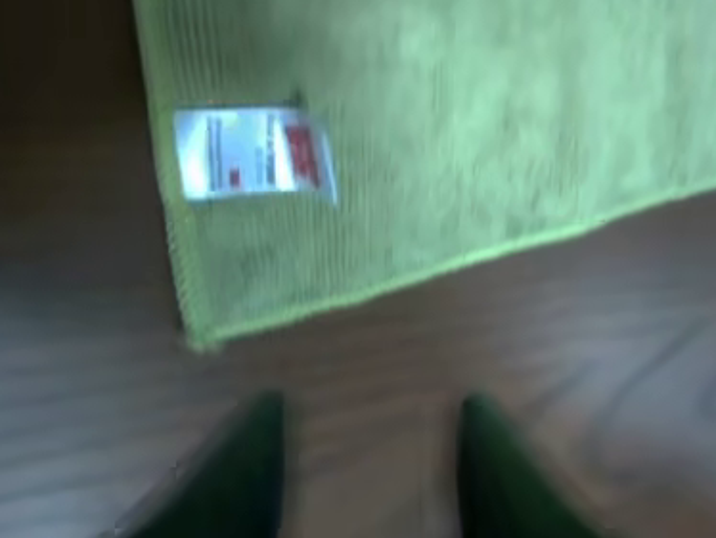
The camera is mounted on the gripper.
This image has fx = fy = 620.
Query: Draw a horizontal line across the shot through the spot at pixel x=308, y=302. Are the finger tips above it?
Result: no
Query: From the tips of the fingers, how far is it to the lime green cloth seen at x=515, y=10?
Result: approx. 14.6 cm
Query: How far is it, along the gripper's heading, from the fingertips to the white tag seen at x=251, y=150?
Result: approx. 7.3 cm
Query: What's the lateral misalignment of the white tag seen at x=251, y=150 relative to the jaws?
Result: left 2.7 cm
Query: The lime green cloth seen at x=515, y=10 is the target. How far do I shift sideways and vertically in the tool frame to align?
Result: right 4.8 cm, up 4.0 cm
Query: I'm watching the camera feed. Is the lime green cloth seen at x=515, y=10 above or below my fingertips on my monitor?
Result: above
